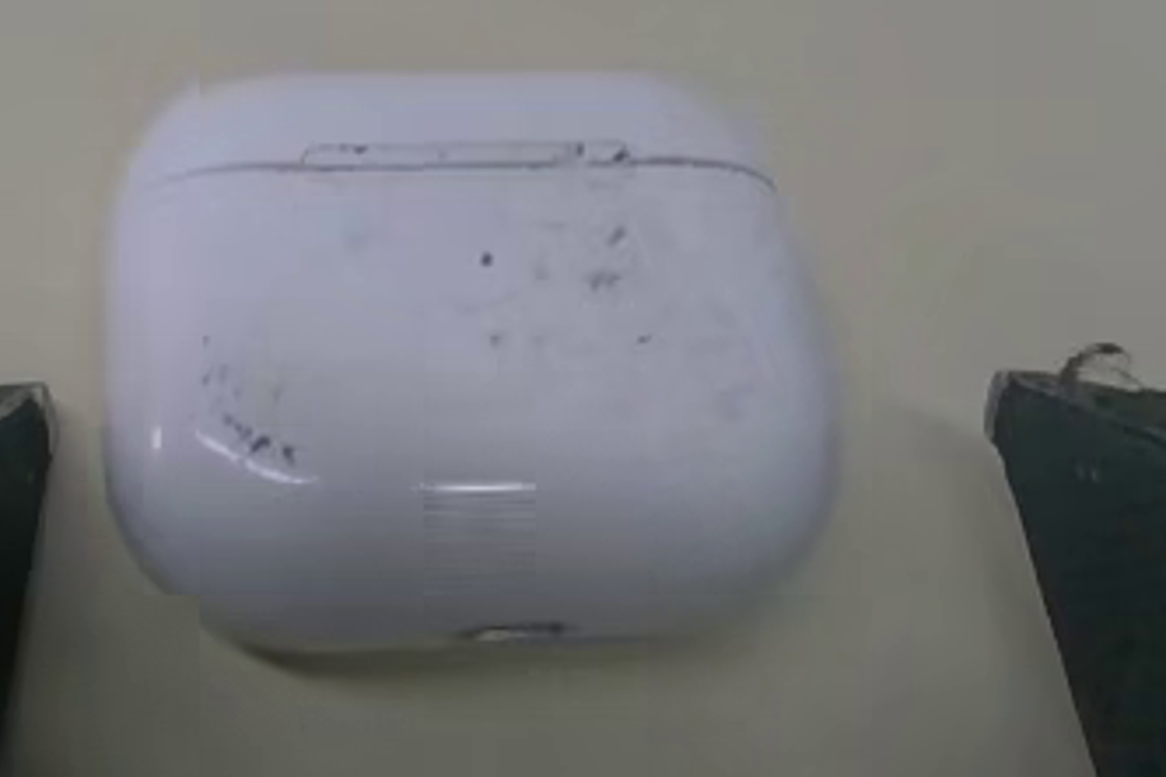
The earbud case — how wide is it in reality, in cm? Answer in a sentence.
To grasp the earbud case, the gripper must open about 4.8 centimeters.

Tell me how far into the scene the earbud case sits, measured from the camera. Answer in cm. Answer in a sentence.
The range from the camera to the earbud case is 8.5 centimeters.

